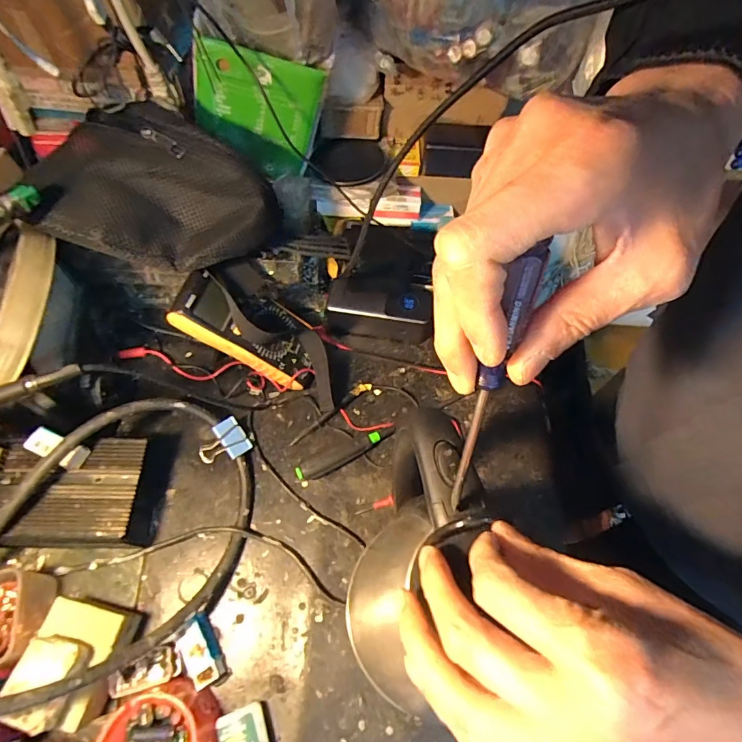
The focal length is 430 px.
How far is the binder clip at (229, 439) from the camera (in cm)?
47.7
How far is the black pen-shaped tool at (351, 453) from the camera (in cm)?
48.1
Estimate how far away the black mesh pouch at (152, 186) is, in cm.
40.4
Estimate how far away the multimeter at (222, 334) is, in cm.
48.7
